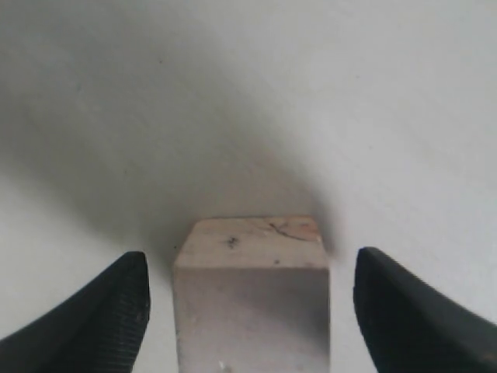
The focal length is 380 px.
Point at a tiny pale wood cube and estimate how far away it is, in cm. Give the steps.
Position in the image: (251, 291)
Edges: (173, 294), (329, 294)
Size in the image = 329 - 173 = 156 px
True size ≈ 4.0 cm
Depth = focal length · true size / size in the image = 380 · 4.0 / 156 = 9.7 cm
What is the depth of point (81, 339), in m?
0.076
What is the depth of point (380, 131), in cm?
12.9
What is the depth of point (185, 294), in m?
0.100
